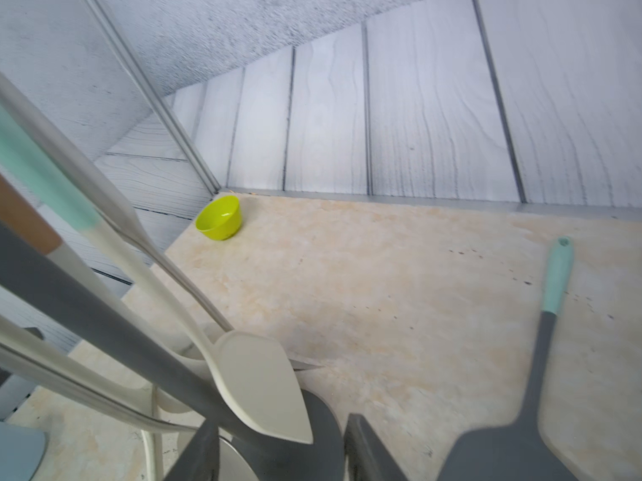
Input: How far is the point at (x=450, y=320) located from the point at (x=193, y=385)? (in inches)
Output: 11.3 in.
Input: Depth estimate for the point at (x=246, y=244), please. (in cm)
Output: 57.5 cm.
